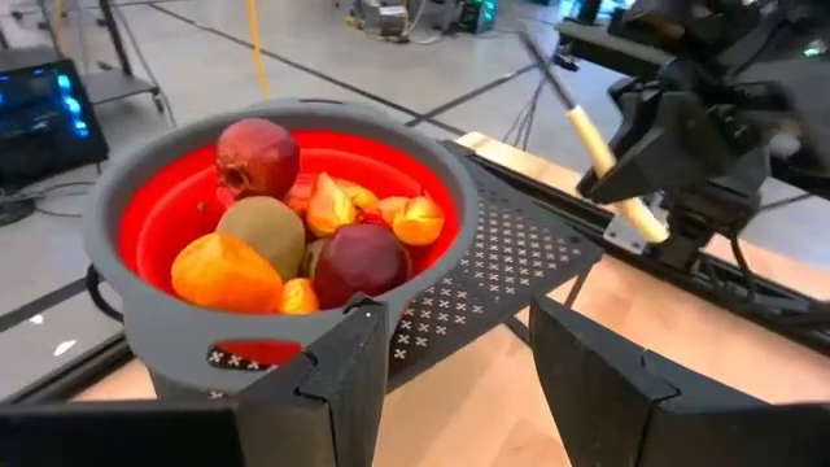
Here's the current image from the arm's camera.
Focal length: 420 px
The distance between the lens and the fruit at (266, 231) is 0.209 m.
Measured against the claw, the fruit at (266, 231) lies left.
